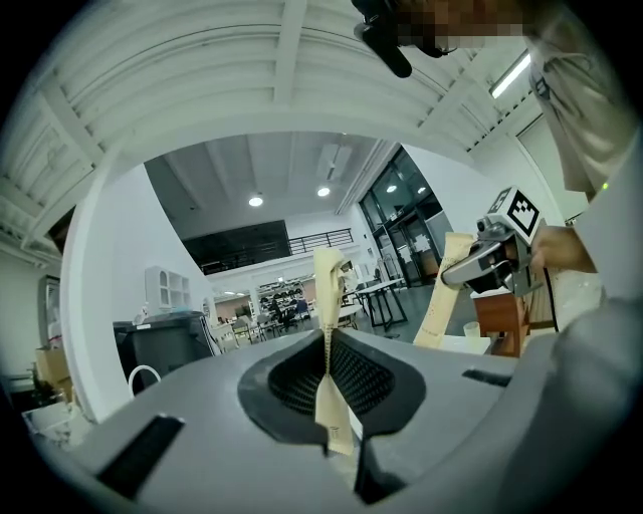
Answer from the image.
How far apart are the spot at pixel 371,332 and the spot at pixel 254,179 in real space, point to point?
Roughly 7.00 metres in a straight line.
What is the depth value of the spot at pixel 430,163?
Somewhere near 3.16 metres.
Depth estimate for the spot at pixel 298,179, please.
Estimated at 6.53 metres.
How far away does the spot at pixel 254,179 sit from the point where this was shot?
Somewhere near 5.91 metres.
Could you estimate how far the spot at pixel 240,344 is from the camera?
Somewhere near 3.92 metres.
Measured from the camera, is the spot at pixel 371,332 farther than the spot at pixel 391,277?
no
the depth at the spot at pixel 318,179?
Estimated at 6.67 metres.
